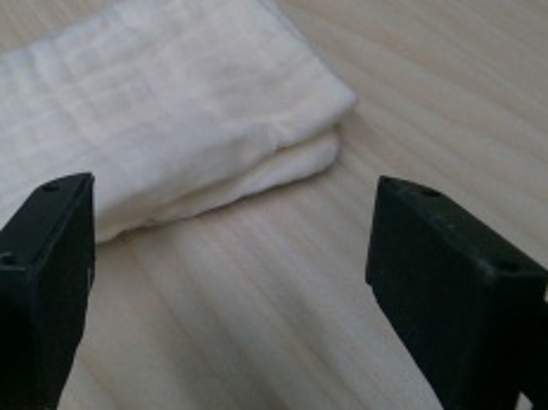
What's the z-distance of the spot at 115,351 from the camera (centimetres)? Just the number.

12.5

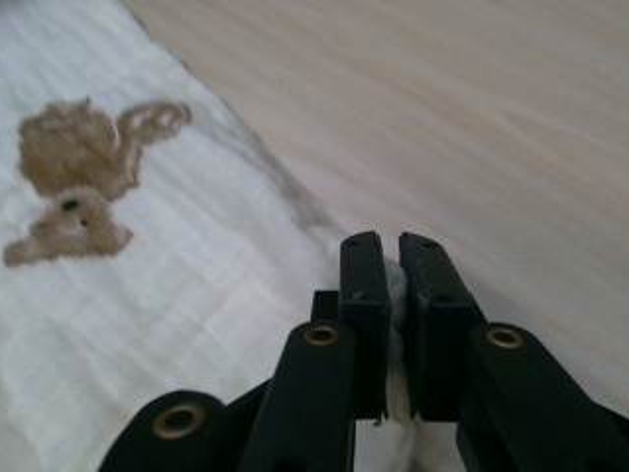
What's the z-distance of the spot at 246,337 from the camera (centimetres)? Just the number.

10.0

